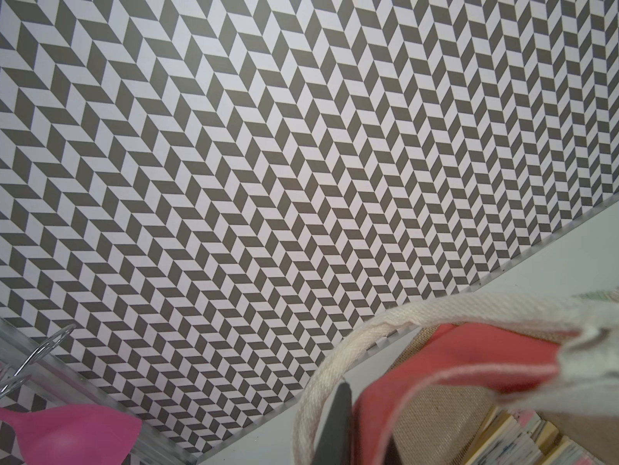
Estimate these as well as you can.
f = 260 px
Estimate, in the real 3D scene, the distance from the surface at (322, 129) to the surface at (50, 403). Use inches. approximately 21.6 inches
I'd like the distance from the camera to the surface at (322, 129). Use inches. approximately 14.9 inches
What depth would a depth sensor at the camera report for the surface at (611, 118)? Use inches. approximately 16.4 inches
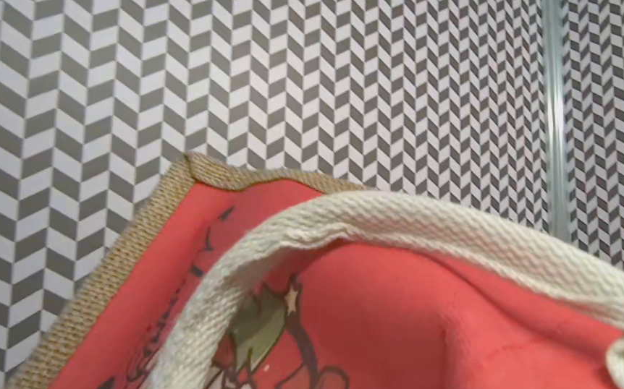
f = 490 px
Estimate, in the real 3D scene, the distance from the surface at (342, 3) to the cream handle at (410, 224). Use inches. approximately 26.7 inches
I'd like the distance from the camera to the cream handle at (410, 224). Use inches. approximately 4.8 inches
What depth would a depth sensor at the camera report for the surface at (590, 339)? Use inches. approximately 3.4 inches
